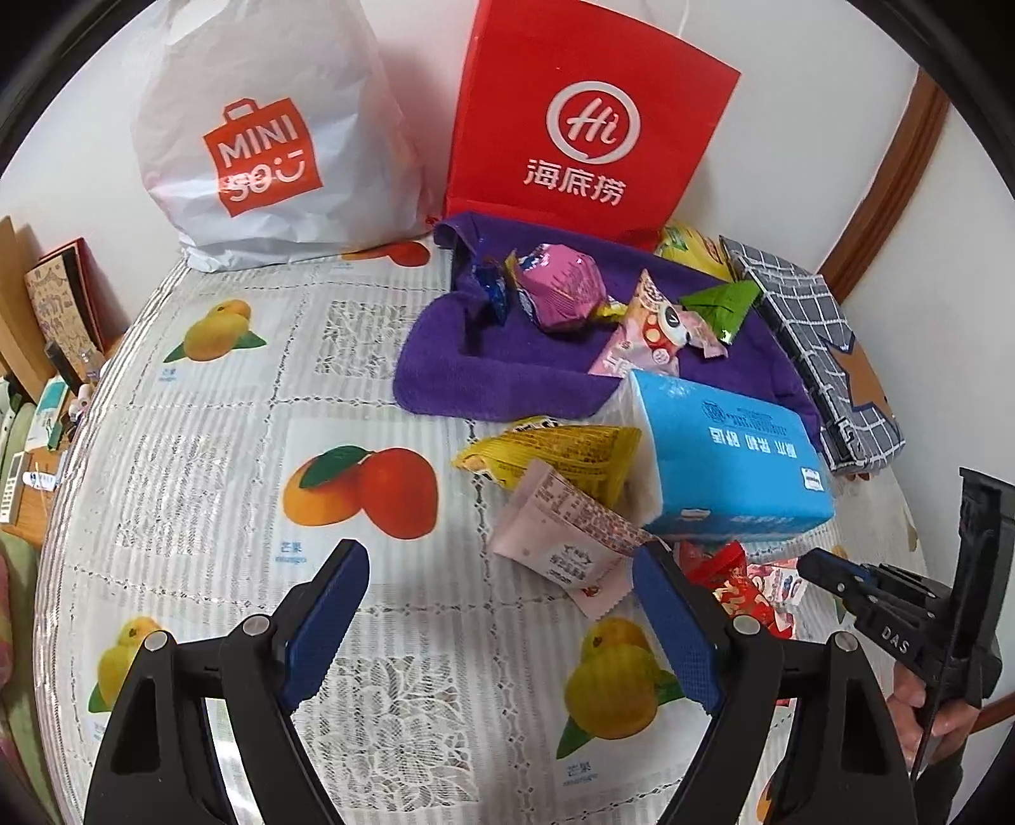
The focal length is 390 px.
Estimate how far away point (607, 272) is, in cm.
35.9
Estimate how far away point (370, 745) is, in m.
0.123
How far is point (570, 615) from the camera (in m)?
0.178
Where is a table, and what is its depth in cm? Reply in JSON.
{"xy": [210, 457], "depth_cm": 17.8}
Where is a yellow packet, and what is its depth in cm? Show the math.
Pixel: (559, 451)
Opposite edges: (476, 441), (630, 470)
Span in the image = √((630 - 476)² + (470 - 441)²) = 157 px
Physical span ≈ 7.6 cm
Depth = focal length · physical span / span in the image = 390 · 7.6 / 157 = 18.9 cm
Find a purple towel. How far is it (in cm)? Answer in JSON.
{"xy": [495, 375], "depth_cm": 21.0}
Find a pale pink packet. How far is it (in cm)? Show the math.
Pixel: (565, 540)
Opposite edges: (545, 578), (597, 502)
Span in the image = √((597 - 545)² + (578 - 502)²) = 92 px
Physical span ≈ 4.3 cm
Depth = focal length · physical span / span in the image = 390 · 4.3 / 92 = 18.2 cm
